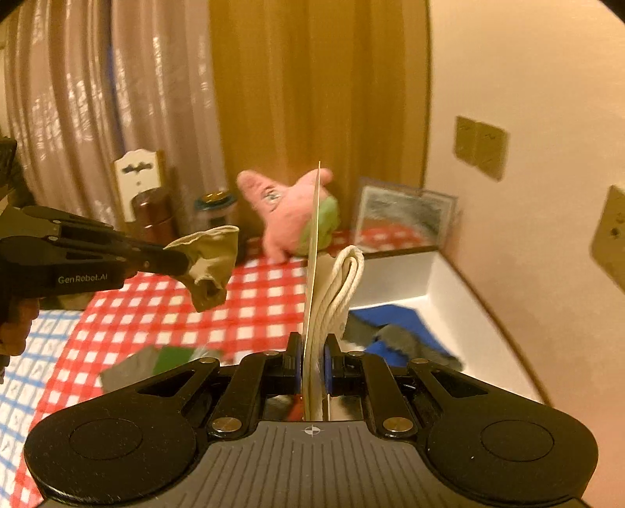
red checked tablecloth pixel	(254, 309)
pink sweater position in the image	Pink sweater not visible.
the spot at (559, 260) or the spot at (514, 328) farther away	spot at (514, 328)
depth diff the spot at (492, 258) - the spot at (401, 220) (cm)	-14.1
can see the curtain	Yes.
